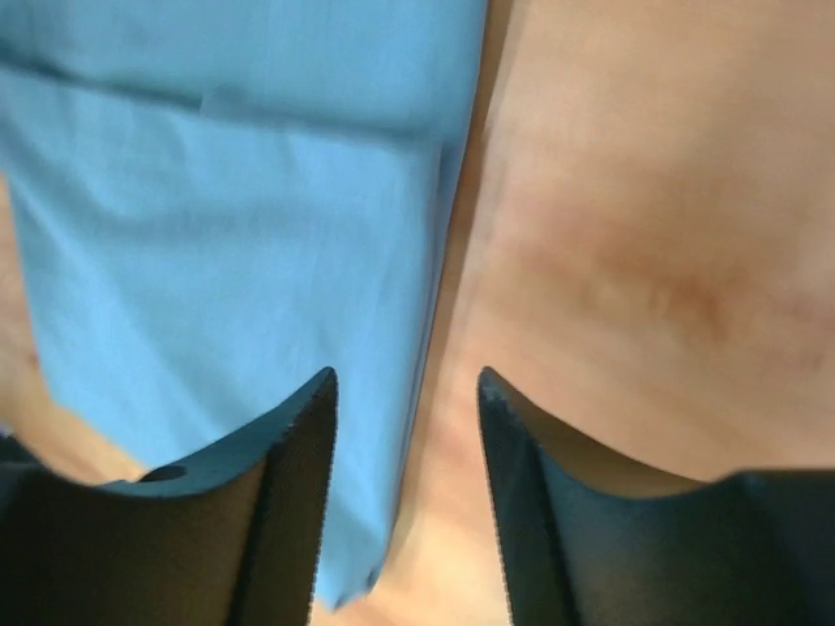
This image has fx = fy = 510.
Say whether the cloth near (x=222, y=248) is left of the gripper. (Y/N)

Y

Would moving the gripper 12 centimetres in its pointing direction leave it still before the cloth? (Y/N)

N

